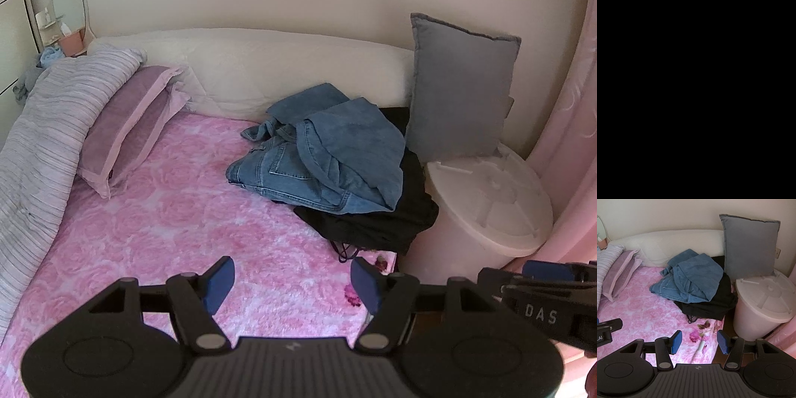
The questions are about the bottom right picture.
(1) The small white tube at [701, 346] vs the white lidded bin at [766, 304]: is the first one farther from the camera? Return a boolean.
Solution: false
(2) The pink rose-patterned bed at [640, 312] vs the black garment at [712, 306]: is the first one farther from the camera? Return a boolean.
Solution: true
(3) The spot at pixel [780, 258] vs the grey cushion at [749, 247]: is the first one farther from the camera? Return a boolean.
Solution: true
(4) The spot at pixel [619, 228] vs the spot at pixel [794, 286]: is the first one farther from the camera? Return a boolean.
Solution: true
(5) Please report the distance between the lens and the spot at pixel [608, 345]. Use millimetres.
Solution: About 512 millimetres.
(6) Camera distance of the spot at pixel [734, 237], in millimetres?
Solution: Maybe 538 millimetres.
